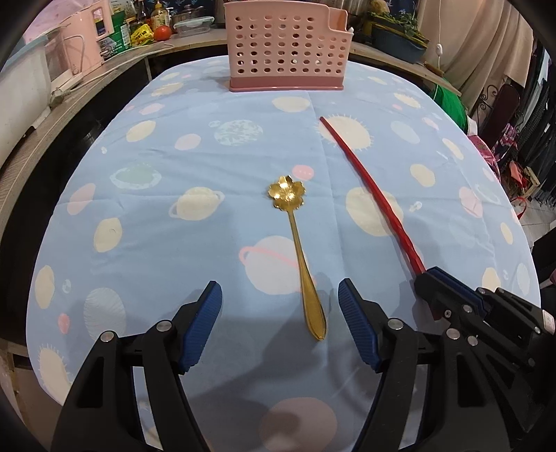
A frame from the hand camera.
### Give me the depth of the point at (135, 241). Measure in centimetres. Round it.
14 cm

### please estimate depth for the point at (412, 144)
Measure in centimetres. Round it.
22 cm

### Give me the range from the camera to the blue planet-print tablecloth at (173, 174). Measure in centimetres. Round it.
18 cm

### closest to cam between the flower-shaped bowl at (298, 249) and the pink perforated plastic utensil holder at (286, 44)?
The flower-shaped bowl

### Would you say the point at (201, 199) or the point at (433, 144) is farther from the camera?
The point at (433, 144)

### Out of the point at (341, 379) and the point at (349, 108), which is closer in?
The point at (341, 379)

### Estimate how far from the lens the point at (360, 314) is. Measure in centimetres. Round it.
8 cm

